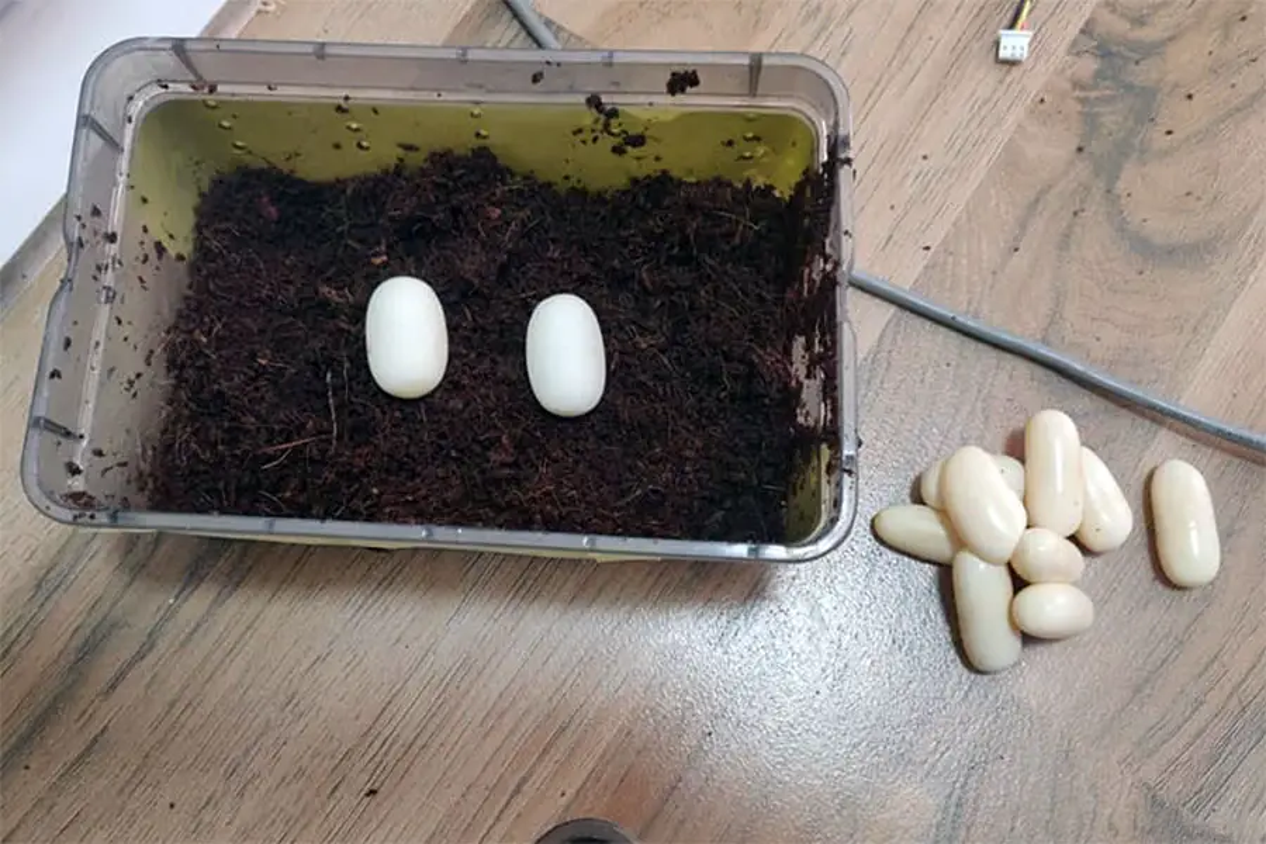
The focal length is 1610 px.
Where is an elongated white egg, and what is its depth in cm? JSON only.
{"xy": [566, 356], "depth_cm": 38.2}
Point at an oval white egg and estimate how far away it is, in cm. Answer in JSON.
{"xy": [405, 338], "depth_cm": 38.4}
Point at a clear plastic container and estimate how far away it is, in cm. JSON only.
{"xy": [438, 106], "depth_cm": 39.0}
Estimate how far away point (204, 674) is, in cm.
40.8
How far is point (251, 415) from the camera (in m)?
0.392
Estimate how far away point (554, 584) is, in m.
0.412
